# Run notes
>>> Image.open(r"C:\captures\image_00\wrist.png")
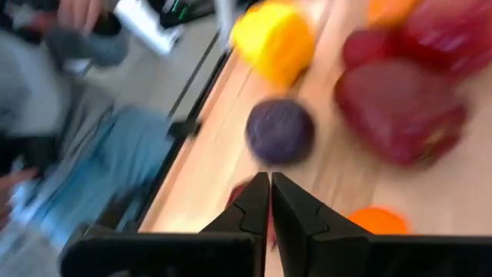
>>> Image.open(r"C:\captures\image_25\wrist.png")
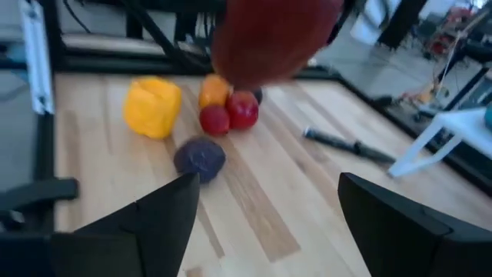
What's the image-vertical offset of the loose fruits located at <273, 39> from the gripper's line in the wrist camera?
2.3 inches up.
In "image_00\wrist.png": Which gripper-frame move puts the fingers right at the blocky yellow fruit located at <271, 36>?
0.4 inches to the right; 2.5 inches up; 5.8 inches forward.
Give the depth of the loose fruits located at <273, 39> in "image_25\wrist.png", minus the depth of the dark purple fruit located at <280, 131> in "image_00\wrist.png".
-3.1 inches.
